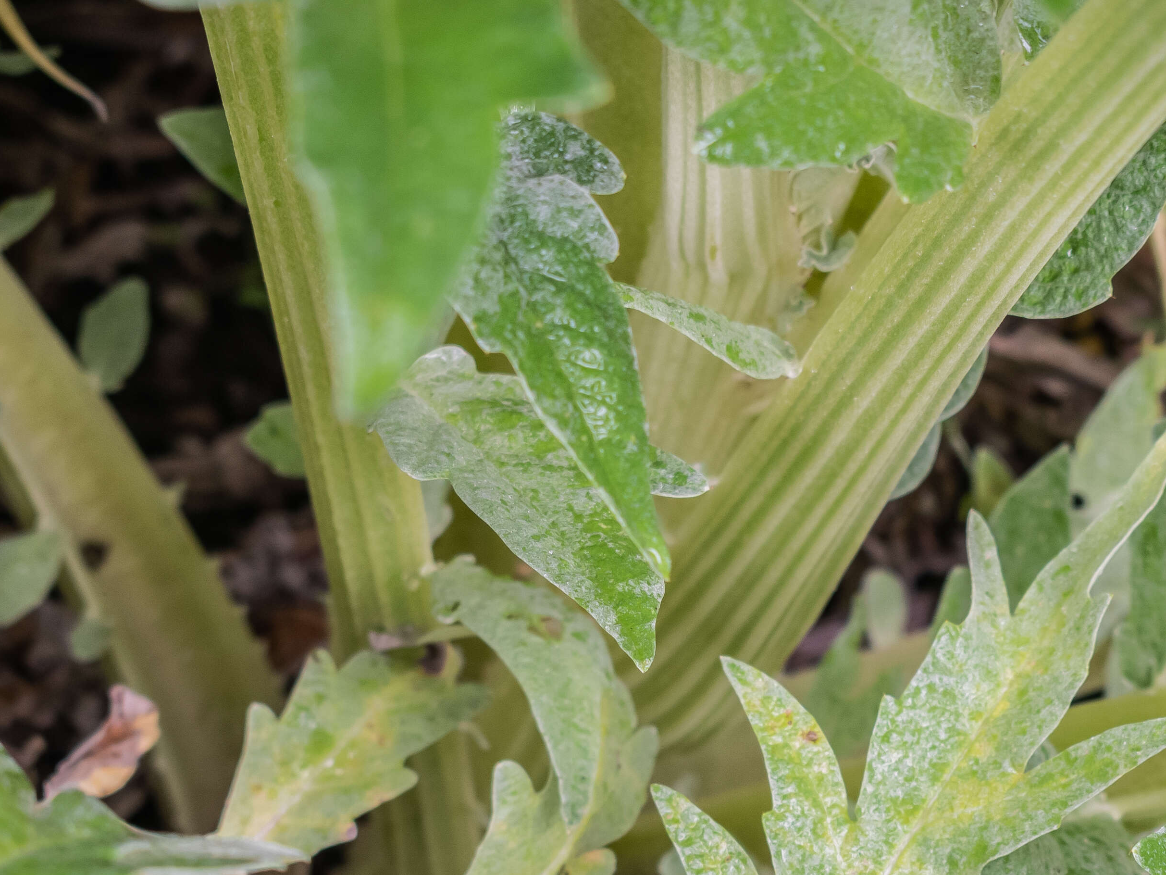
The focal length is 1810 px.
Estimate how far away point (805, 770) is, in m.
0.495
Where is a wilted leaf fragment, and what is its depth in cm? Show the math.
Position in the image: (566, 311)
Edge pixels: (513, 115), (660, 576)
Size in pixels = √((660 - 513)² + (576 - 115)²) = 484 px
Physical size ≈ 11.0 cm
Depth = focal length · physical size / size in pixels = 1810 · 11.0 / 484 = 41.1 cm
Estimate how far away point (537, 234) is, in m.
0.418
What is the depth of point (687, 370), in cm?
56.6
